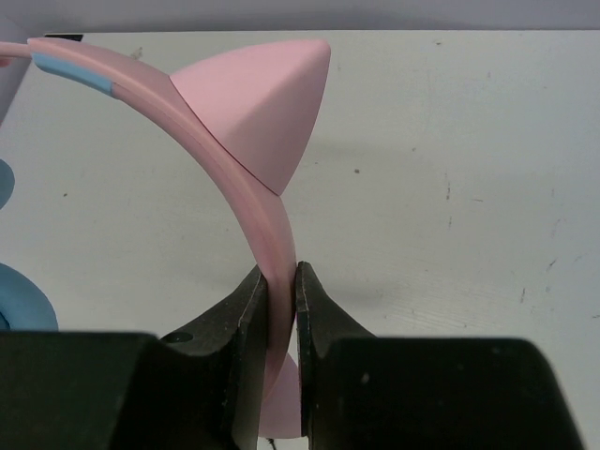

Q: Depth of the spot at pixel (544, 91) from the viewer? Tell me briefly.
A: Somewhere near 16.7in.
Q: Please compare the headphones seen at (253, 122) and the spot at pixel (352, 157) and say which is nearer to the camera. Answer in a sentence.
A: It's the headphones seen at (253, 122).
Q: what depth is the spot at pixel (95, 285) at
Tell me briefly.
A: 20.9in.
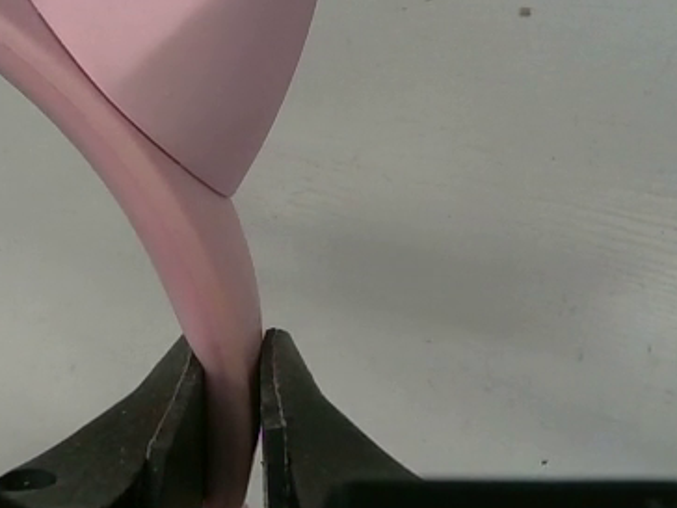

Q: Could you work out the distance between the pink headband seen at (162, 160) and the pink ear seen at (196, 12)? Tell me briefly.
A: 0.9in
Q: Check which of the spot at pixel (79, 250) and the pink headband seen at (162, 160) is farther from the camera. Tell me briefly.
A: the spot at pixel (79, 250)
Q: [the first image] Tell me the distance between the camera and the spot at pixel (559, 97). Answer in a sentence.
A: It's about 16.4in away.
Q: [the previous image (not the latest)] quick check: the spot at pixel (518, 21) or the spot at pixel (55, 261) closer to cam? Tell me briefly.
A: Closer: the spot at pixel (518, 21)
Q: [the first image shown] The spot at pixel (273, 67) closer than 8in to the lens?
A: yes
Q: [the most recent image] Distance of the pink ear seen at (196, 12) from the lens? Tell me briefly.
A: Roughly 4.2in from the viewpoint.
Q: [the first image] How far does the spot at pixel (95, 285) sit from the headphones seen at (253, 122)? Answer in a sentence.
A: My estimate is 20.6in.
